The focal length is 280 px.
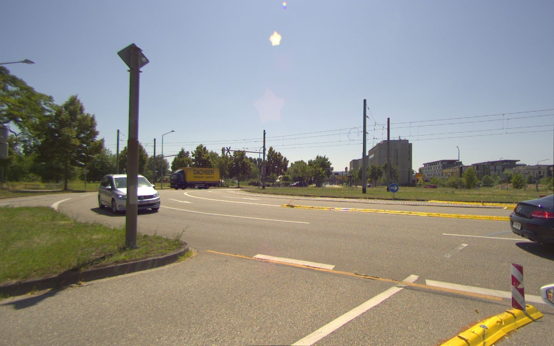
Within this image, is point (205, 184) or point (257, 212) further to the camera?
point (205, 184)

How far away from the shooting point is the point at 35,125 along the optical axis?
32.4m

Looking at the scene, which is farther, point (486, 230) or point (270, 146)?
point (270, 146)

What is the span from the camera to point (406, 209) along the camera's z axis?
1183 centimetres

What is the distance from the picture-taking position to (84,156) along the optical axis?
35956 millimetres

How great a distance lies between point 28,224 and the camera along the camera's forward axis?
7.51 metres

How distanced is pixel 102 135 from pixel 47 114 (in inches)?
263

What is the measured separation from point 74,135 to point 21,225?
33.8m

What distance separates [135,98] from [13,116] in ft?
119

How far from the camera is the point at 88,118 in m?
35.3

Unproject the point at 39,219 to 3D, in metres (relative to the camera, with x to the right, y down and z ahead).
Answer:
(-7.13, 1.27, 8.44)

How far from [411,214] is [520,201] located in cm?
521

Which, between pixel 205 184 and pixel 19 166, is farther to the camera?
pixel 19 166

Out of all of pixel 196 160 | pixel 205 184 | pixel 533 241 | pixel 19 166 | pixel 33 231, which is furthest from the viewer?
pixel 19 166

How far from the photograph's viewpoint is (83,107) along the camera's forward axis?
119 ft

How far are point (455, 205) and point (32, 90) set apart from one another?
145 feet

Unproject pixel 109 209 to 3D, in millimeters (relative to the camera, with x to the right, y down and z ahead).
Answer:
(-7491, 1447, 12514)

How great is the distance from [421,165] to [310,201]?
72680mm

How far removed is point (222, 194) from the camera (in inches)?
912

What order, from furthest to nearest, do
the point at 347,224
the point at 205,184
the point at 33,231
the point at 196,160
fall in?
the point at 196,160 > the point at 205,184 > the point at 347,224 > the point at 33,231

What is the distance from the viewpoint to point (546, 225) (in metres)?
5.52

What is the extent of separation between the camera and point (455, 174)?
252 feet

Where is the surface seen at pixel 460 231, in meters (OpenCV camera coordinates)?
(4.84, 1.45, 7.57)
